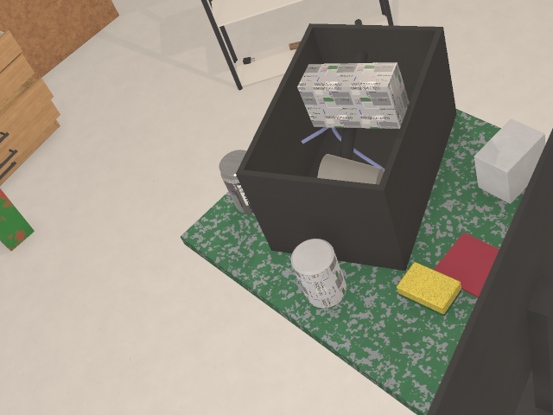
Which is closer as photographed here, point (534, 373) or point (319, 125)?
point (534, 373)

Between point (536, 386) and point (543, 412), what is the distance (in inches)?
2.79

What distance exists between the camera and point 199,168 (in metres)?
2.94

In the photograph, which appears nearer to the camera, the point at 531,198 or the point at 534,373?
the point at 531,198

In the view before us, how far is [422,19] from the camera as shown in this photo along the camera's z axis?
311.0 cm

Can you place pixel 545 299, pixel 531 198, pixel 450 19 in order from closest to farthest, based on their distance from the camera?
pixel 531 198 → pixel 545 299 → pixel 450 19

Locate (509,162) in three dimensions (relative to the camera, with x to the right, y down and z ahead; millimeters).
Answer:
(398, -77, 1430)

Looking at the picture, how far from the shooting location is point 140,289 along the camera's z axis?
2.66 metres

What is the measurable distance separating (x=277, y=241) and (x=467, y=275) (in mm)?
345

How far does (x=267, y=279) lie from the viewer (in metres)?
1.52

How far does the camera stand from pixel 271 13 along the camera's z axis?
3387mm

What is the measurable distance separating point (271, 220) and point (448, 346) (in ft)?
1.22

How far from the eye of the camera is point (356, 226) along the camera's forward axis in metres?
1.40

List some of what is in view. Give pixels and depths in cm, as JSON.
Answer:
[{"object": "tile", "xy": [468, 263], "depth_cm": 142.1}]

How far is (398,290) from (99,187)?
182.5 centimetres

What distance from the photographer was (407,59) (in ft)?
5.15

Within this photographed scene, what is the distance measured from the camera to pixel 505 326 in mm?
961

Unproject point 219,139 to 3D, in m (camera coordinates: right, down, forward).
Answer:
(-0.206, -0.243, 3.000)
